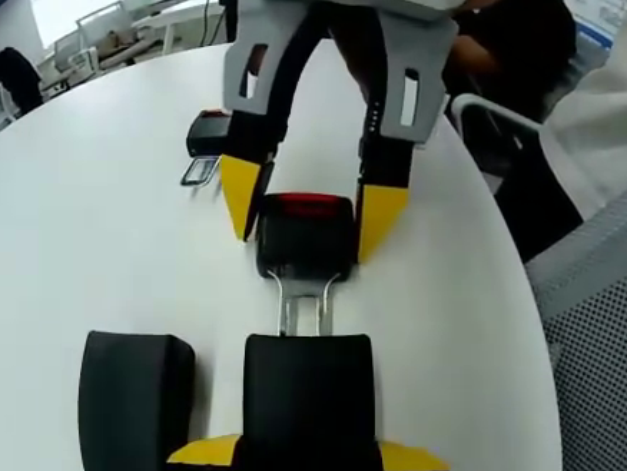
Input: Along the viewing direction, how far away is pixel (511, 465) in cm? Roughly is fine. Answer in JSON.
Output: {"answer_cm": 10}
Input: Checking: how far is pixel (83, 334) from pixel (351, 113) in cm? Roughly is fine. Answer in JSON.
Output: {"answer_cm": 28}
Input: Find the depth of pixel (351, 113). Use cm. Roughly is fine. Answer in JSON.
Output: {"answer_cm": 28}
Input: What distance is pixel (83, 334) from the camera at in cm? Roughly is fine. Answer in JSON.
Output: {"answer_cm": 13}
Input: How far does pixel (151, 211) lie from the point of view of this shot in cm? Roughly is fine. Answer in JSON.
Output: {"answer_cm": 19}
